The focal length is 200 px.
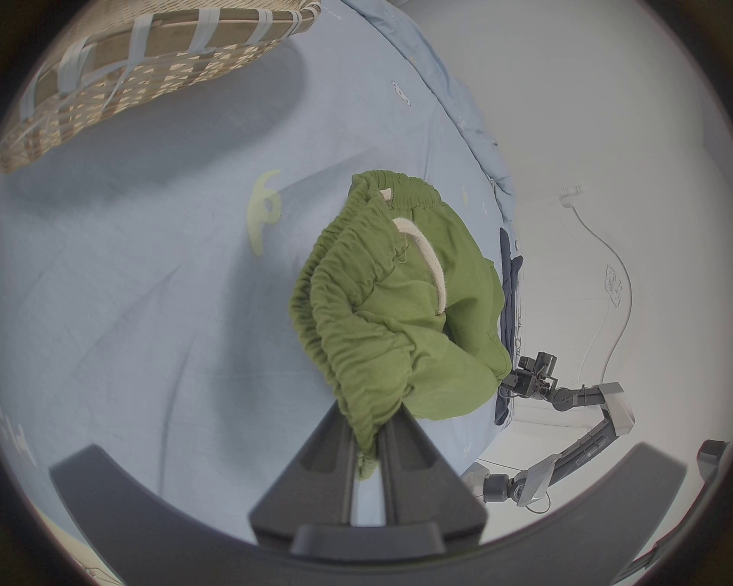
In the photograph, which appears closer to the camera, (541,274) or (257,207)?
(257,207)

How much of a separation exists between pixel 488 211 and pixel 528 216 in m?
0.871

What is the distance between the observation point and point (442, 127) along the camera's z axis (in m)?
0.356

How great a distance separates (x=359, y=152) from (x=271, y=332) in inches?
6.71

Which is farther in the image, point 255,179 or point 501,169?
point 501,169

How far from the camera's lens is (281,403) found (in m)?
0.102

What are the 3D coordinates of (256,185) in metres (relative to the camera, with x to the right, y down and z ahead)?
(-0.066, -0.065, 0.100)

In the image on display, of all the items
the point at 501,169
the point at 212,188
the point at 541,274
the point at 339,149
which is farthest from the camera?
the point at 541,274

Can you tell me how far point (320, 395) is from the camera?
12.1cm

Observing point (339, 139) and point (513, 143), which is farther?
point (513, 143)

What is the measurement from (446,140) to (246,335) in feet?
1.678

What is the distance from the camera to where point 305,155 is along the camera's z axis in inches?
4.85

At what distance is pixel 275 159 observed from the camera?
108mm

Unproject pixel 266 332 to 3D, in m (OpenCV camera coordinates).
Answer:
(-0.056, 0.022, 0.102)

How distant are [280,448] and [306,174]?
0.181 m

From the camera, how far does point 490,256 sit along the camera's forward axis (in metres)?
0.482

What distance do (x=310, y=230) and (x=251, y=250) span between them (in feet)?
0.136

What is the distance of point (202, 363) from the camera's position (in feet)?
0.249

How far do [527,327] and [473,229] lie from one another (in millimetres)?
809

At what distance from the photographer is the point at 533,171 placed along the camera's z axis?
1.153m

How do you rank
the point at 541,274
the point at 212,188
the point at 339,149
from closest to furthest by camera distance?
the point at 212,188
the point at 339,149
the point at 541,274

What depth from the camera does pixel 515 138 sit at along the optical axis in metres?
1.038

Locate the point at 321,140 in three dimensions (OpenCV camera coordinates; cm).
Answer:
(-3.6, -12.3, 13.3)
